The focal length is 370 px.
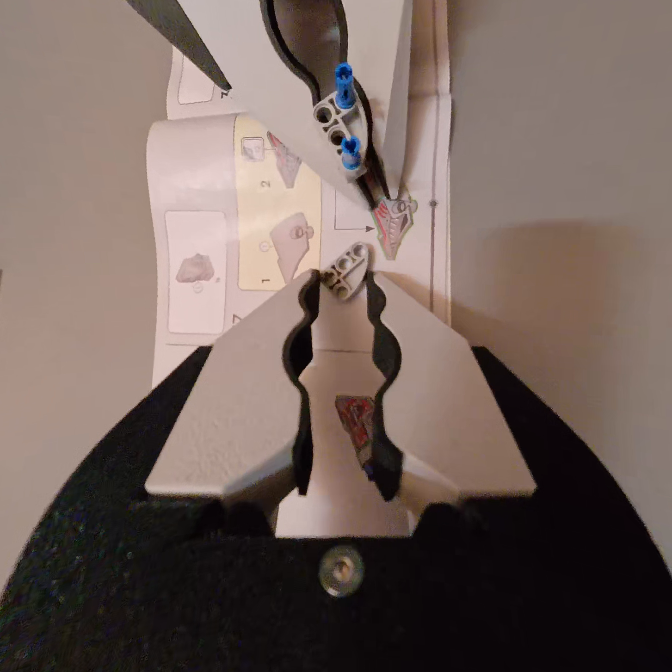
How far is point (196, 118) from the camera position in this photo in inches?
6.46

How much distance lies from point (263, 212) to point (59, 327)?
11.3 cm

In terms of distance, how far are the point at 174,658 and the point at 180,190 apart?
6.39 inches

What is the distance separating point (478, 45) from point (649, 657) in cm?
19.1

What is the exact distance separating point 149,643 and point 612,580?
61mm

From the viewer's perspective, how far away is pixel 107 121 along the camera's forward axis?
17.8cm

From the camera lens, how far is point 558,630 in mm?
46

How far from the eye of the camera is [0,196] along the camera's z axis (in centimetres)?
18.9

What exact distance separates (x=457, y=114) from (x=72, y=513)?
17.5cm

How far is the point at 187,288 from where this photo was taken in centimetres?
16.9

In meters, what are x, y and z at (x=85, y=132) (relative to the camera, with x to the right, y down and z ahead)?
(-0.123, -0.101, 0.181)

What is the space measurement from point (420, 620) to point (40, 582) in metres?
0.052

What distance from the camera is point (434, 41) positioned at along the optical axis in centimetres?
14.9

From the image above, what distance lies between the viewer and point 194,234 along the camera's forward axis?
0.167m

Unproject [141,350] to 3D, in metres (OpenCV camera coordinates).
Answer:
(-0.088, 0.006, 0.173)

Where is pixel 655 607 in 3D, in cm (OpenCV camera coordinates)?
(4.3, 3.6, 5.1)

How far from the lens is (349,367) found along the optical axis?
0.155 metres

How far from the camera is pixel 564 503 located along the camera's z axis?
63mm
